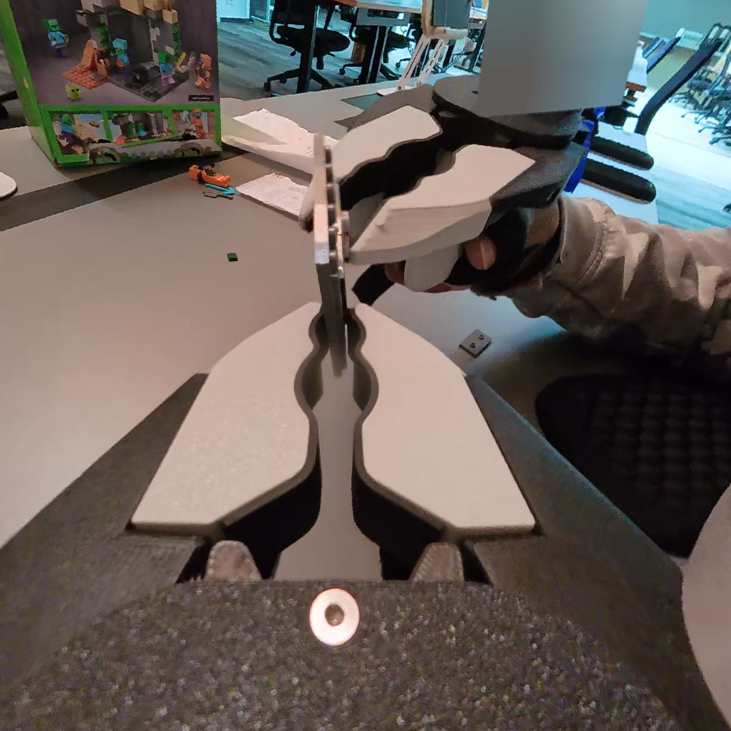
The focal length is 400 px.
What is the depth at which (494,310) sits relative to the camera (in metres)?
0.395

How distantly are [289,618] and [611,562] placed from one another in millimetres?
47

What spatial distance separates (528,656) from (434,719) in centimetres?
1.3

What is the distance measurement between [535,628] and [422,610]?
1.3 cm

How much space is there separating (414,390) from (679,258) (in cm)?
32.1

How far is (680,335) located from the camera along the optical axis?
33.2 cm

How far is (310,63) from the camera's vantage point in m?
2.822

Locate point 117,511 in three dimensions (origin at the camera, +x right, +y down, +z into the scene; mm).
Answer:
(-40, 23, 64)

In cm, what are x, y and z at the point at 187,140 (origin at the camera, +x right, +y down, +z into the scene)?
(-21.6, -27.4, 45.7)

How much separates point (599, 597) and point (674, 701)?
0.011m

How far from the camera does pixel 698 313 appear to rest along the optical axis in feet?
1.041

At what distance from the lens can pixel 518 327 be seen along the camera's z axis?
385 mm

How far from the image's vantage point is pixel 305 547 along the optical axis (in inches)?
8.17

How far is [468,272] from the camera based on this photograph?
0.681 feet

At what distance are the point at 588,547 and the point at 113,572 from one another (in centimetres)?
6.9

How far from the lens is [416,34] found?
4.167 m

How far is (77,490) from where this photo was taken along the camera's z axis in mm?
66

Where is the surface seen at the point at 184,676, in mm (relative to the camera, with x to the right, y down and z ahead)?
(-20, 33, 46)
